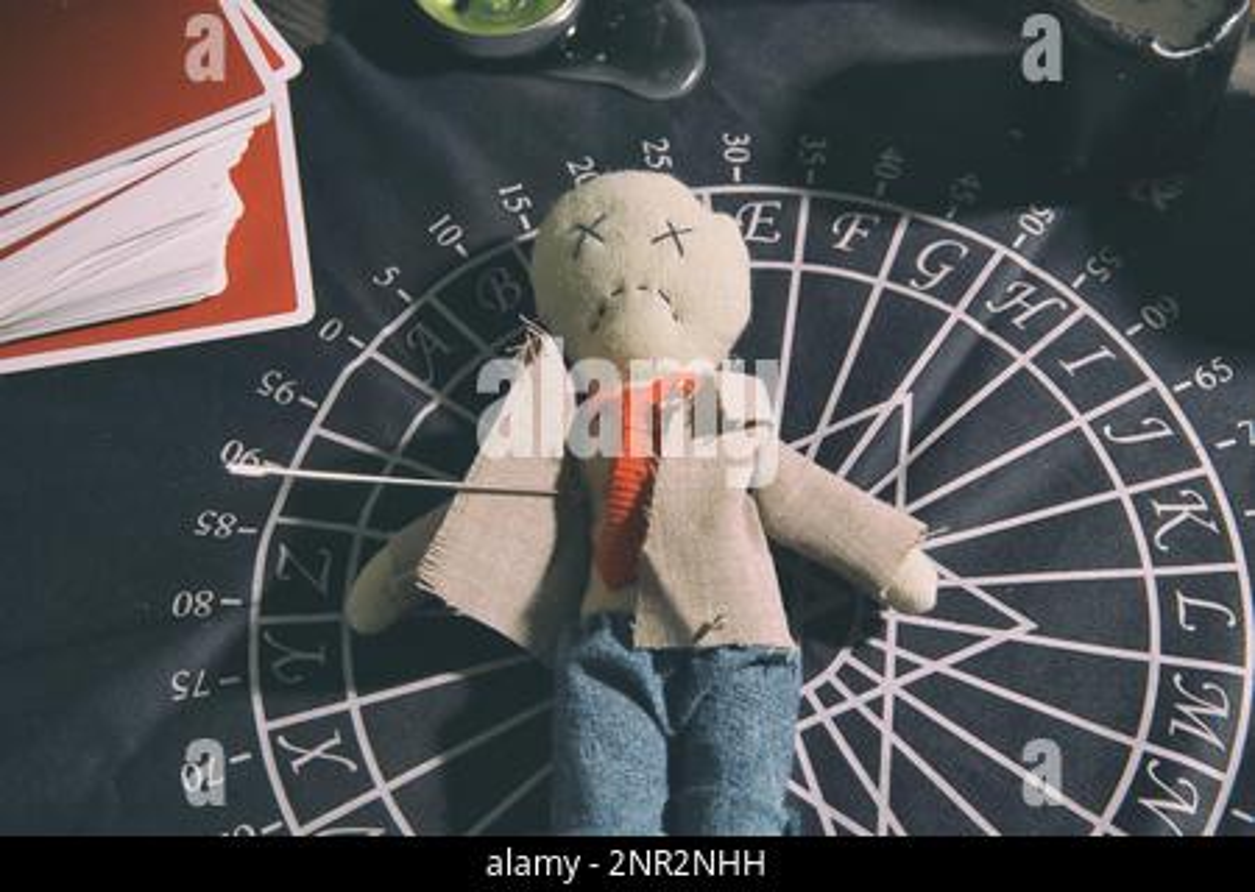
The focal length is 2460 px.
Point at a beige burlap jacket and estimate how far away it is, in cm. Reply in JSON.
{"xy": [681, 539], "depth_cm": 56.9}
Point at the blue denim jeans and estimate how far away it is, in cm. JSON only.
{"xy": [670, 737], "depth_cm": 57.5}
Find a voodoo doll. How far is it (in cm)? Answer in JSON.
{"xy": [645, 525], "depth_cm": 57.6}
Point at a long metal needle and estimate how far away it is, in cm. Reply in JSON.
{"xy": [380, 480], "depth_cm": 58.9}
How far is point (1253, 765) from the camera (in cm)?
58.1
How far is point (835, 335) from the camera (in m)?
0.641
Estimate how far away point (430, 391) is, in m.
0.641
